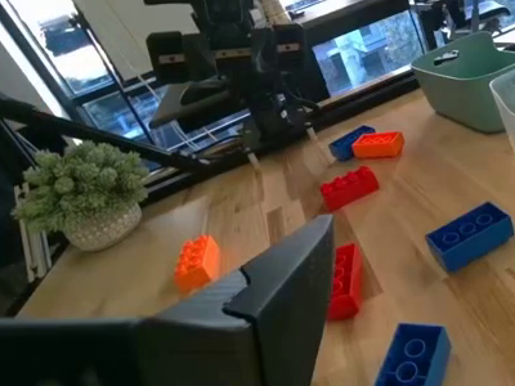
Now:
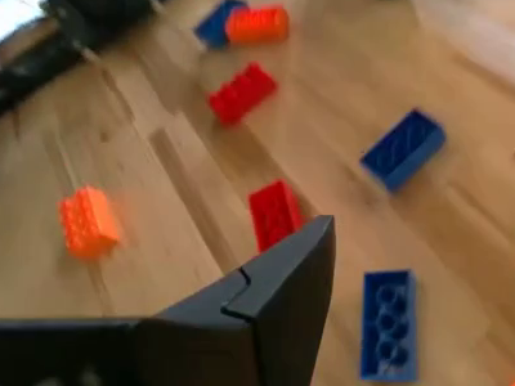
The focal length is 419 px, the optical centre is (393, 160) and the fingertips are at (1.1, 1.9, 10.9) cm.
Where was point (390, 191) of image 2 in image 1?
[449, 271]
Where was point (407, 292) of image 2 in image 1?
[436, 349]
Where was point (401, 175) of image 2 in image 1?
[461, 256]
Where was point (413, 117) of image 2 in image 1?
[485, 207]
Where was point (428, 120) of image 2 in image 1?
[498, 209]
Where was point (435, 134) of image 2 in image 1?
[502, 223]
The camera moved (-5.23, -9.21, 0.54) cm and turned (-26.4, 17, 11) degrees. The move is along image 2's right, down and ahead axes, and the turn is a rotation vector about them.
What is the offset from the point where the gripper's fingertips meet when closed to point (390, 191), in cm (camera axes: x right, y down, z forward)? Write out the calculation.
Same point in image 1: (449, 271)
Lens distortion: small
With the camera's turn undone = (449, 271) rotated by (26.4, -17, -11) degrees = (323, 74)
Disparity in y = 74 - 191 = -117 px
Pixels from centre = 74 - 160 = -86 px
Depth = (focal length * move down - pixels from centre * move ahead) / disparity = (419 * (-9.21) - (-86) * 0.54) / (-117) = (-3858.99 - (-46.44)) / (-117) = -3812.55 / (-117) = 32.6 cm
Right of the camera = (x - centre x) * depth / focal length = (390 - 393) * 32.6 / 419 = -0.2 cm
Down from the camera = (y - centre y) * depth / focal length = (191 - 160) * 32.6 / 419 = 2.4 cm
Offset = (right, down, depth) - fingertips = (-0.2, 2.4, 32.6) - (1.1, 1.9, 10.9) = (-1.3, 0.5, 21.7) cm
If I closed now, would that point be between the fingertips? no
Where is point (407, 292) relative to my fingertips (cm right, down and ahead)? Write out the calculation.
Same point in image 1: (436, 349)
Lens distortion: small
With the camera's turn undone = (436, 349) rotated by (26.4, -17, -11) degrees = (326, 146)
Disparity in y = 146 - 292 = -146 px
Pixels from centre = 146 - 160 = -14 px
Depth = (focal length * move down - pixels from centre * move ahead) / disparity = (419 * (-9.21) - (-14) * 0.54) / (-146) = (-3858.99 - (-7.56)) / (-146) = -3851.43 / (-146) = 26.4 cm
Right of the camera = (x - centre x) * depth / focal length = (407 - 393) * 26.4 / 419 = 0.9 cm
Down from the camera = (y - centre y) * depth / focal length = (292 - 160) * 26.4 / 419 = 8.3 cm
Offset = (right, down, depth) - fingertips = (0.9, 8.3, 26.4) - (1.1, 1.9, 10.9) = (-0.2, 6.4, 15.5) cm
If I closed now, would that point be between the fingertips? no
